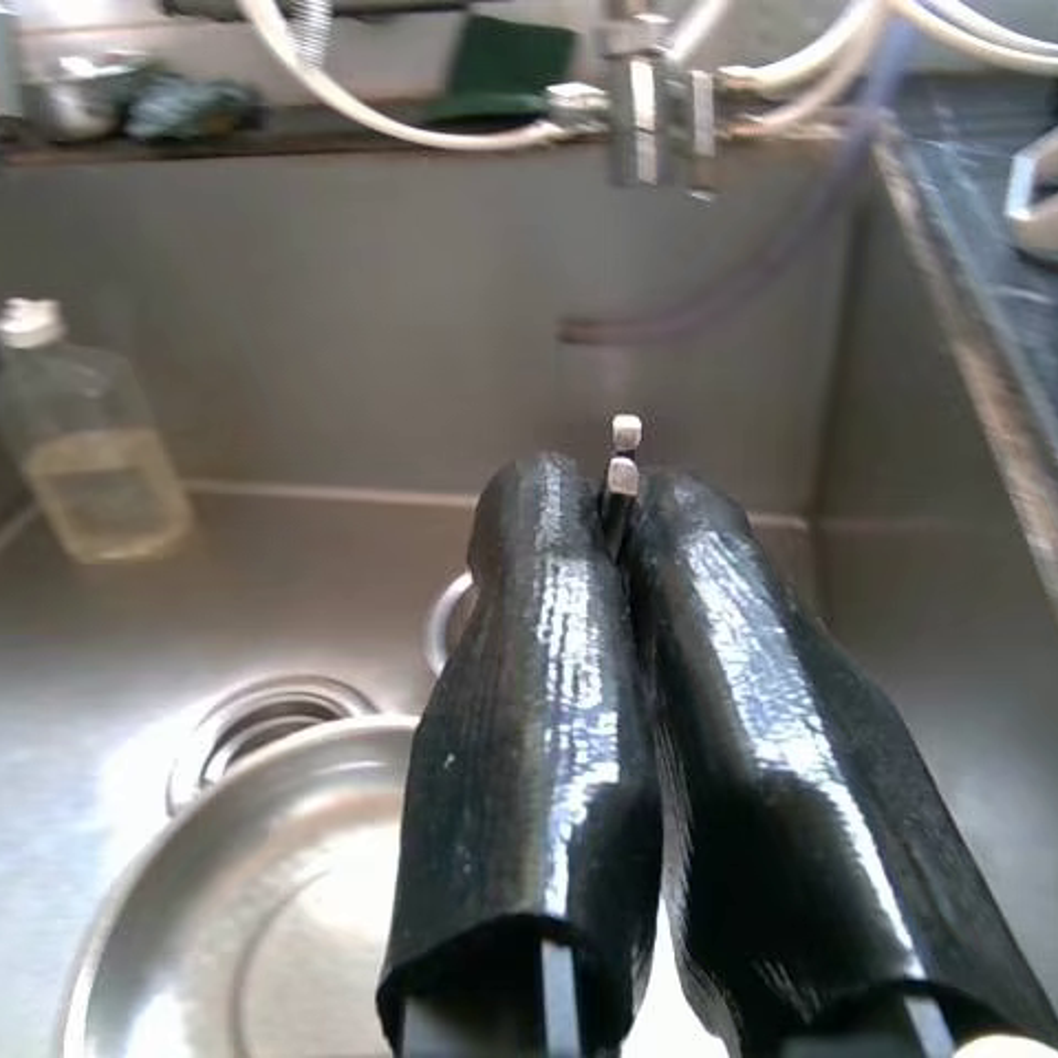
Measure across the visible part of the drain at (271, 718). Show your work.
Physical size: about 9.0 cm
Edges: (174, 768), (341, 683)
Size in the image = sqrt((341 - 174)^2 + (768 - 683)^2) = 187 px
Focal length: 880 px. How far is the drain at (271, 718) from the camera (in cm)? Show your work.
Distance from the camera = focal length * physical size / size in the image = 880 * 9.0 / 187 = 42.4 cm
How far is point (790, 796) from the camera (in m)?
0.06
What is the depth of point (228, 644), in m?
0.49
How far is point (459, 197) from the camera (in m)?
0.45
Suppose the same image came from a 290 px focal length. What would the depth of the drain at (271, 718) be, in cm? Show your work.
Distance from the camera = focal length * physical size / size in the image = 290 * 9.0 / 187 = 14.0 cm
